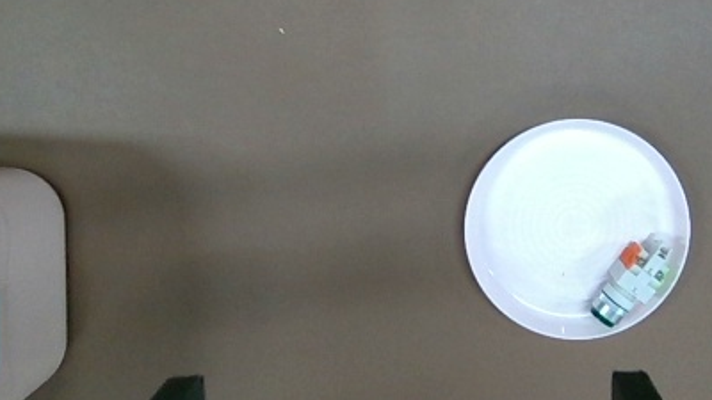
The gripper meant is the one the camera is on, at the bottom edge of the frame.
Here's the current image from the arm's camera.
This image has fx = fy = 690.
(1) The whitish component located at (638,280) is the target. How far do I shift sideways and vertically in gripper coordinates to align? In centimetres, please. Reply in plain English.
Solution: The in-plane displacement from the gripper axis to the whitish component located at (638,280) amounts to 16.1cm to the right and 10.0cm down.
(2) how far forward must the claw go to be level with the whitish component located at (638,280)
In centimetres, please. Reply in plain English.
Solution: The gripper's remaining advance to be level with the whitish component located at (638,280) is 37.6cm.
